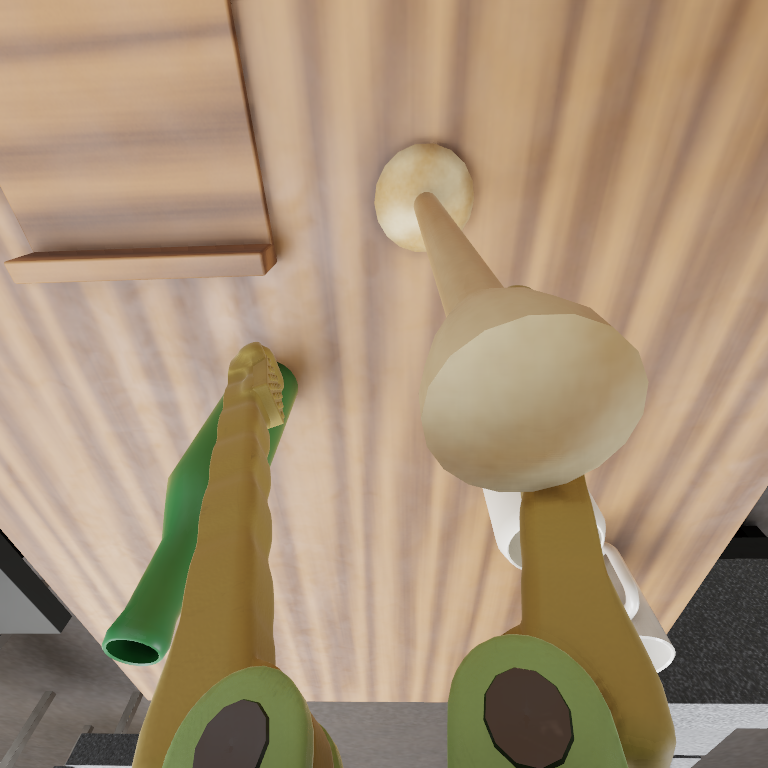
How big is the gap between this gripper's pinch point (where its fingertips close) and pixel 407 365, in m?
0.174

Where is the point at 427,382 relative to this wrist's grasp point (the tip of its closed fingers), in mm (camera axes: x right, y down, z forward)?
(6, 19, -113)

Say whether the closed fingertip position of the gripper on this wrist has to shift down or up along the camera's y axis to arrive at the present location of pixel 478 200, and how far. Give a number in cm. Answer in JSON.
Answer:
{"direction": "up", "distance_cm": 10.9}

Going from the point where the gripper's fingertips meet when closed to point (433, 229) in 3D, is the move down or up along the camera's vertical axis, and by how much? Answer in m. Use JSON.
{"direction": "up", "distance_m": 0.042}

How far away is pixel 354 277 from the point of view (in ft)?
0.998

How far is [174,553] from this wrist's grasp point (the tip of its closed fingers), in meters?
0.153

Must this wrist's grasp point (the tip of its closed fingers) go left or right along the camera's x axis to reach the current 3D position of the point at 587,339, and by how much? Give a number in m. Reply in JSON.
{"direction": "right", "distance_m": 0.027}

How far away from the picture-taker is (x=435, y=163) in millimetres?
245

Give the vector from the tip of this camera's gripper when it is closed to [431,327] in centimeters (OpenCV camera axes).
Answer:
(3.9, -2.8, 15.3)

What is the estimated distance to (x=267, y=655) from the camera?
6.7 cm

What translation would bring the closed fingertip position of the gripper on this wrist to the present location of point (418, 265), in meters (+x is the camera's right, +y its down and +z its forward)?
(0.026, -0.071, 0.126)

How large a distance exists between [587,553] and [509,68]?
28.1 cm

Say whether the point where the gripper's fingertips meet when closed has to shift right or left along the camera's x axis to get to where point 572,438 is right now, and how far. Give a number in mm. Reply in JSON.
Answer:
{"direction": "right", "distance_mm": 26}

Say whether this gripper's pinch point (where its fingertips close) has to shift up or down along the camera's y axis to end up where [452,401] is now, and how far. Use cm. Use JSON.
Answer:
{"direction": "down", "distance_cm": 2.2}

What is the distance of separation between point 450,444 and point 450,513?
1.360 ft

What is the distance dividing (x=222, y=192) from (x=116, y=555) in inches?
18.96

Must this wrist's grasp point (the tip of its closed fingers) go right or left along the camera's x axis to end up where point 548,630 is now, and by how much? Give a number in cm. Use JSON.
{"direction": "right", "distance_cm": 2.1}

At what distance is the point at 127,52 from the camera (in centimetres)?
22.8

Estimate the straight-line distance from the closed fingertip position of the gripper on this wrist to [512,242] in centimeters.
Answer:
17.2

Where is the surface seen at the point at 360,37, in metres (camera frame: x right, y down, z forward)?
(-0.014, -0.203, 0.229)
